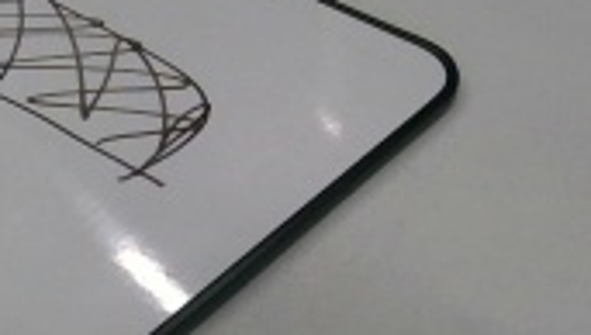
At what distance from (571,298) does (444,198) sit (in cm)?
3.9

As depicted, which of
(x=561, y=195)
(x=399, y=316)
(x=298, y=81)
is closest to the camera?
(x=399, y=316)

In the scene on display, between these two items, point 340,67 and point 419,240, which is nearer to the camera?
point 419,240

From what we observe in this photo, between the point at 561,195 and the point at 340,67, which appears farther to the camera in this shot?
the point at 340,67

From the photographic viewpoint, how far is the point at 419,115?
0.702ft

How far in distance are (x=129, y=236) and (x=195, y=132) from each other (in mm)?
40

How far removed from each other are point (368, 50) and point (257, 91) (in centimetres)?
3.8

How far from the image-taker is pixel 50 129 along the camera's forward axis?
0.206 m

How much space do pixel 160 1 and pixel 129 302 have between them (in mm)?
122

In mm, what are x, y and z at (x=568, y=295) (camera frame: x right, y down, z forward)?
(61, 29, 175)

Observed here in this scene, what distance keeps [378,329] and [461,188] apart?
0.050 meters

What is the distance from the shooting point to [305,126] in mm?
209

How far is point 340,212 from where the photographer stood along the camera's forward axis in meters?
0.191

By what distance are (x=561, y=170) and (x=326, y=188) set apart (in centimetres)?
6.1

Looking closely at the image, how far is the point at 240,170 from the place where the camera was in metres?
0.196

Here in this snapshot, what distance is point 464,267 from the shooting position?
180 mm

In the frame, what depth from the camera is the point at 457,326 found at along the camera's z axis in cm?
16.8

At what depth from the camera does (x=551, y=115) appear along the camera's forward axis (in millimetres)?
220

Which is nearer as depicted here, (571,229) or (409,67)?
(571,229)

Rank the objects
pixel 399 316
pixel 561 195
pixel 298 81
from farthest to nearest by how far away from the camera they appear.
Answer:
pixel 298 81 > pixel 561 195 > pixel 399 316

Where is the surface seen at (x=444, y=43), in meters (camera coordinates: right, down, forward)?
(0.044, -0.037, 0.244)

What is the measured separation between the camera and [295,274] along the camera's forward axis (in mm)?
176

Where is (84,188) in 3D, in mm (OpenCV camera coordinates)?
(-54, 5, 190)
